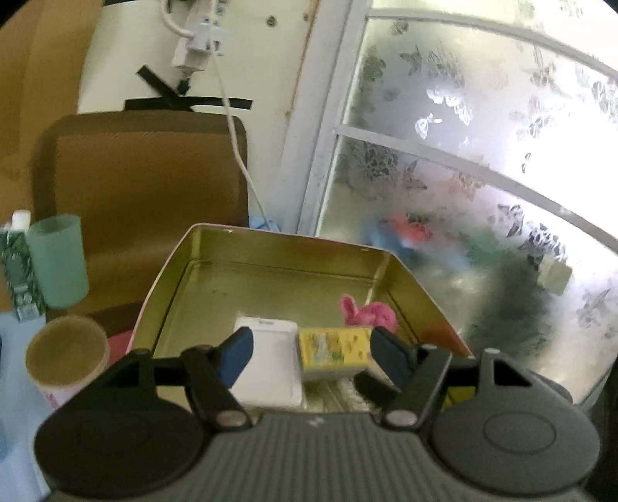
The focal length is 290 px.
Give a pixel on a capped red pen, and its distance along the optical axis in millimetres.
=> capped red pen not found
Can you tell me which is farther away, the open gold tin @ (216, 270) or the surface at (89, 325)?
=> the open gold tin @ (216, 270)
